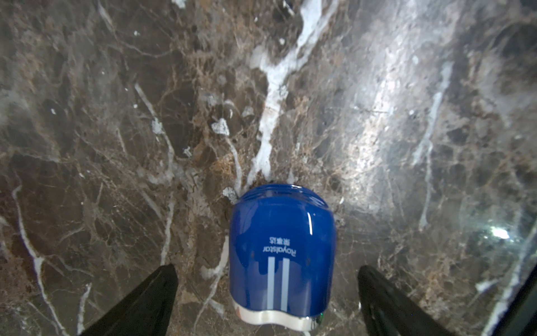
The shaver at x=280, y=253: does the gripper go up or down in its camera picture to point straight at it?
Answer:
up
